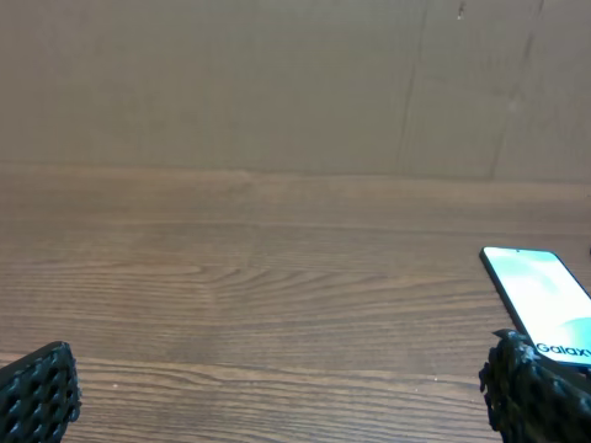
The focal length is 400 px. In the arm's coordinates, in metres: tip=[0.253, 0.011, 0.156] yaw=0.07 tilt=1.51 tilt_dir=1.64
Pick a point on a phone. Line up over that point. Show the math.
Phone: pixel (558, 315)
Spot straight below the gripper: below the image
Offset right in the image ≈ 0.252 m
Offset up in the image ≈ 0.189 m
Image right, in the arm's axes = (cos(yaw), sin(yaw)) = (cos(0.07), sin(0.07)) = (0.998, 0.070)
Image up, in the arm's axes = (-sin(yaw), cos(yaw)) = (-0.070, 0.998)
Move = offset right · image right + offset up · image up = 0.252 · (0.998, 0.070) + 0.189 · (-0.070, 0.998) = (0.238, 0.206) m
New position = tip + move = (0.253, 0.011) + (0.238, 0.206) = (0.491, 0.217) m
Length of the move = √(0.238² + 0.206²) = 0.315 m
Already lined up (within 0.02 m)? 0.315 ≥ 0.02, so no
